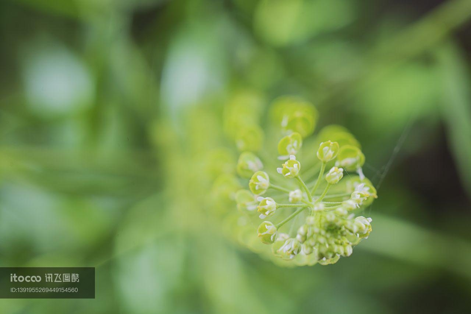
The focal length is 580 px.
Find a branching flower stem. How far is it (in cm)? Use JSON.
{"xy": [319, 178], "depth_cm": 9.5}
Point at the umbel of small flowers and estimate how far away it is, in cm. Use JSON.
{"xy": [313, 207], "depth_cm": 9.4}
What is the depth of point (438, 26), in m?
0.149
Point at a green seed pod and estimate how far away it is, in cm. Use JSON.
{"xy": [250, 138], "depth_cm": 11.4}
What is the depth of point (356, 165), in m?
0.101
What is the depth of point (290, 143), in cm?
10.0
